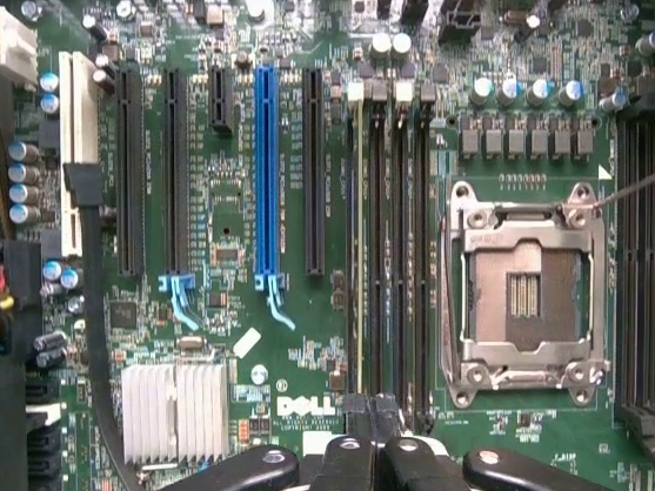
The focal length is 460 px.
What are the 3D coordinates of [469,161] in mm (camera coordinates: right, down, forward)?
(66, -39, 214)

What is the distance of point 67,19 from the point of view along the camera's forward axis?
8.58 inches

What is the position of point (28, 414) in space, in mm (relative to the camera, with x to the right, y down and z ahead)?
(-132, 75, 204)

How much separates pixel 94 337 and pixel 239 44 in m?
0.15

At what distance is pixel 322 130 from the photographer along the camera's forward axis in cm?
21.0

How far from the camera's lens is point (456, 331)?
0.691 ft

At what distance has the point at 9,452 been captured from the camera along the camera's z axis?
18.1 centimetres

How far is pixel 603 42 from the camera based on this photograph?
21.5 cm

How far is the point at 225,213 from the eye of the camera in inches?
8.49

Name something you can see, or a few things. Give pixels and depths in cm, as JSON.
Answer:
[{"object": "ram", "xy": [358, 247], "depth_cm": 21.2}, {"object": "motherboard", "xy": [298, 365], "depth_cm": 21.4}]

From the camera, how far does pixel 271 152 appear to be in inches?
8.24

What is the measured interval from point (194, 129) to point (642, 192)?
0.689 feet

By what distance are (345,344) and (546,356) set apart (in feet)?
0.30

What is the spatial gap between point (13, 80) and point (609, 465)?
327 mm

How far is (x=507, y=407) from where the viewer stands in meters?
0.21
